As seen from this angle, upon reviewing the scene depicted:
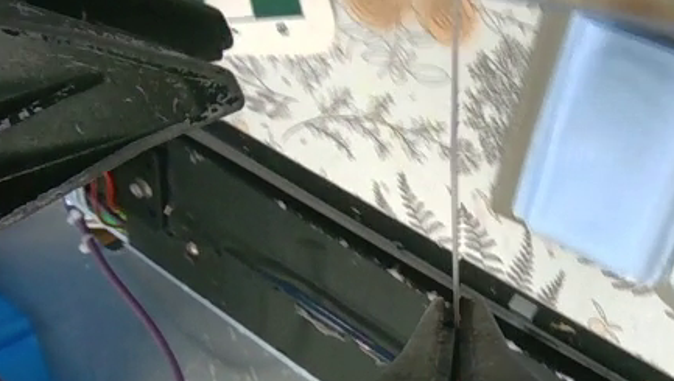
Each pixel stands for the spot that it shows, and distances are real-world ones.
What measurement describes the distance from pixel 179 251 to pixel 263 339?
92mm

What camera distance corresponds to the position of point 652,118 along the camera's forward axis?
0.235 metres

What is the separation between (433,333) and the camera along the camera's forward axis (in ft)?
0.388

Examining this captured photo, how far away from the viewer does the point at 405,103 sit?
1.071 feet

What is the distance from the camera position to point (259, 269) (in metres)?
0.458

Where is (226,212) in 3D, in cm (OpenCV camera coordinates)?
(-7.0, 1.5, 46.2)

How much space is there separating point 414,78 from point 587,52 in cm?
9.1

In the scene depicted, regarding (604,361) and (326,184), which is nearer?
(604,361)

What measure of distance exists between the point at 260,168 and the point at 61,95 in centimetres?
24.0

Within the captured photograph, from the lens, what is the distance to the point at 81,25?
0.177 m

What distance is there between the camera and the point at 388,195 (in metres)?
0.356

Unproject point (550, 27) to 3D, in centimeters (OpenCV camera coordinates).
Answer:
(8.5, -6.5, 26.2)

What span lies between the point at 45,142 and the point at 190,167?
0.278 meters

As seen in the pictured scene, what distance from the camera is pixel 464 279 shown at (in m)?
0.342

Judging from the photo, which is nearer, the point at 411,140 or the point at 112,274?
the point at 411,140

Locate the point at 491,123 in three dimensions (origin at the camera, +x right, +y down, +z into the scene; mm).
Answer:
(69, -30, 297)

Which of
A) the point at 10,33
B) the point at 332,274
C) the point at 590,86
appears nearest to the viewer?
the point at 10,33

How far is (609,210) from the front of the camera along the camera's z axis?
0.854ft

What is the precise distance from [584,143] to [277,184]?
0.208 meters

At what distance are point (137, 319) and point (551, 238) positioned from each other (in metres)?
0.428

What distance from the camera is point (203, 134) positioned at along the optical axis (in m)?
0.450

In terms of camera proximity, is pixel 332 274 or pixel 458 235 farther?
pixel 332 274

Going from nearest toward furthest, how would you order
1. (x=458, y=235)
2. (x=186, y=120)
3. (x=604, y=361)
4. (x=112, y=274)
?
(x=186, y=120) < (x=604, y=361) < (x=458, y=235) < (x=112, y=274)
